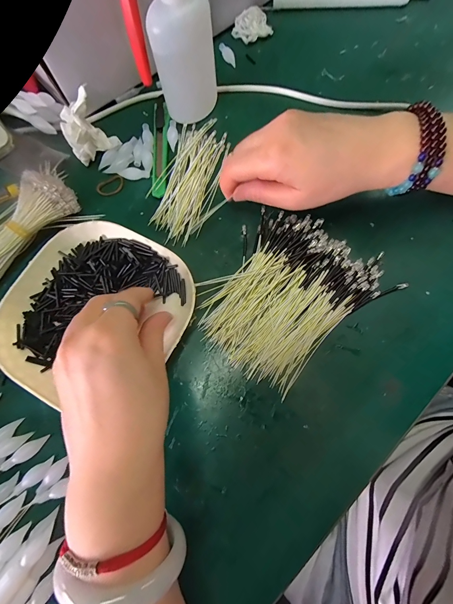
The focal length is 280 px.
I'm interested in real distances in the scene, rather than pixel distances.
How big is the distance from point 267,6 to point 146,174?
263 millimetres

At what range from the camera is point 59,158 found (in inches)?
10.90

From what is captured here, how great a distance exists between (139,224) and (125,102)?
14.7 cm

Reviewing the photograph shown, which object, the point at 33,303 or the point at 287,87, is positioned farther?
the point at 287,87

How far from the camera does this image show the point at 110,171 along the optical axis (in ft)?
0.892

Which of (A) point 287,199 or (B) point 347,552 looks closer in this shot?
(A) point 287,199

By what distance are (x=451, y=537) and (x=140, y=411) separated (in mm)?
245

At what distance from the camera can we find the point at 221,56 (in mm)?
309

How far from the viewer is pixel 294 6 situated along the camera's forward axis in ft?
1.063

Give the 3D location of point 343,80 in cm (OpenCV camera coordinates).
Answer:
(12.4, -23.3, 29.4)

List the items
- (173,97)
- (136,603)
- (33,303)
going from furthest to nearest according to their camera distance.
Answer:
(173,97), (33,303), (136,603)

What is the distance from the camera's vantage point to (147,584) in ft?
0.443

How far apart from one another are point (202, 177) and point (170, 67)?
0.088 m

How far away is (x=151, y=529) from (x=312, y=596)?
0.299 m

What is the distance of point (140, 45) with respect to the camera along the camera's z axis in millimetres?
234

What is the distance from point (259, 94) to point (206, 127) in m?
0.071

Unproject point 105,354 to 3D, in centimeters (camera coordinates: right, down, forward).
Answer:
(-6.4, 2.8, 14.7)

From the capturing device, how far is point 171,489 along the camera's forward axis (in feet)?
0.645

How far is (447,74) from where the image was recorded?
0.288m

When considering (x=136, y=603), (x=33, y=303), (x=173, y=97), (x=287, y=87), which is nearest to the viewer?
(x=136, y=603)

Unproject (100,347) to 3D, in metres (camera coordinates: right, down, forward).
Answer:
(-0.066, 0.024, 0.147)

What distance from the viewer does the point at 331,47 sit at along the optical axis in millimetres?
309

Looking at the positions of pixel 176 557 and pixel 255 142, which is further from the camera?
pixel 255 142
